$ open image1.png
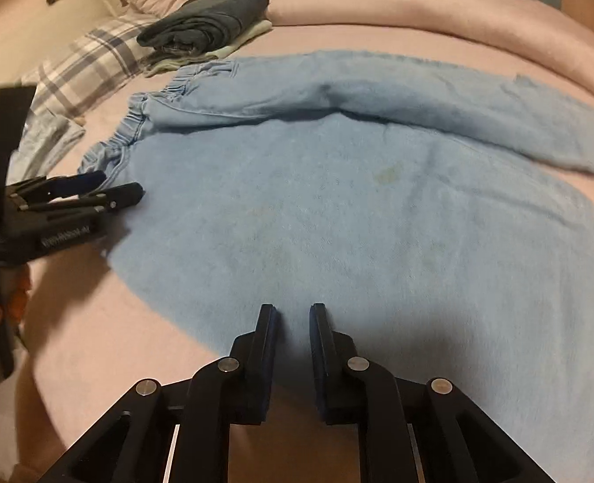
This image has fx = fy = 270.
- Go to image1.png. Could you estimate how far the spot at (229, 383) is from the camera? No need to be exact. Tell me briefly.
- The camera is 7 centimetres from the spot at (229, 383).
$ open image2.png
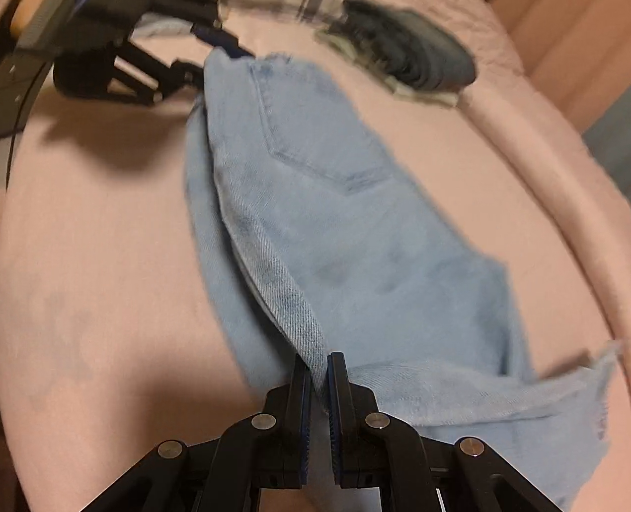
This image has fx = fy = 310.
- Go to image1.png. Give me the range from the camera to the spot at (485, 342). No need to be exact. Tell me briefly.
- Roughly 10 centimetres from the viewpoint.
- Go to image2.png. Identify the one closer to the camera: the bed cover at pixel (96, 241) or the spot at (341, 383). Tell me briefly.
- Should be the spot at (341, 383).
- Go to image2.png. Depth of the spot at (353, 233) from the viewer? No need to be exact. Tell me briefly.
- Roughly 19 centimetres.
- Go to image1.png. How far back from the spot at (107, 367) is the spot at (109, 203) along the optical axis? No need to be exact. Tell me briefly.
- The gap is 4 centimetres.
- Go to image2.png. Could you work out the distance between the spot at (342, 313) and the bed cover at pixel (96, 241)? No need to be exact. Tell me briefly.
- ~15 centimetres
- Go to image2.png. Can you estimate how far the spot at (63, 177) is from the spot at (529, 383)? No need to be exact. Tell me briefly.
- About 37 centimetres.
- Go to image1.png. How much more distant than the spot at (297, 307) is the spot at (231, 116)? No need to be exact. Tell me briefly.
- By about 9 centimetres.
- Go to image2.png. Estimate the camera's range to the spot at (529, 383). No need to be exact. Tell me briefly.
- Close to 17 centimetres.
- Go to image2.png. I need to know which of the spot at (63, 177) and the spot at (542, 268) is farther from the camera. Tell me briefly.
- That would be the spot at (542, 268).
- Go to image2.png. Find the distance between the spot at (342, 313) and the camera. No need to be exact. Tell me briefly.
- Around 16 centimetres.
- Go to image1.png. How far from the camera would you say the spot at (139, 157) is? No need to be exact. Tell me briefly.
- 22 centimetres.
